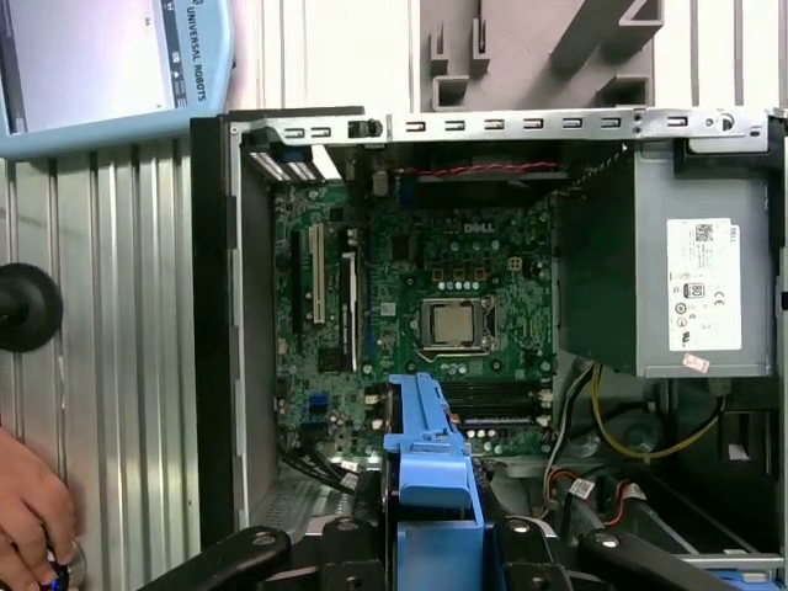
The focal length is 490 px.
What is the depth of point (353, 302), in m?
0.361
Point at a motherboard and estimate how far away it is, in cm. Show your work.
Position in the image: (392, 286)
Opposite edges: (275, 321), (551, 319)
Apparent size = √((551 - 275)² + (321 - 319)²) = 276 px
Actual size ≈ 24.4 cm
Depth = focal length × actual size / apparent size = 490 × 24.4 / 276 = 43.3 cm
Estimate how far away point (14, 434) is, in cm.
46.0
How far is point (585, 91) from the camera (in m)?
0.434
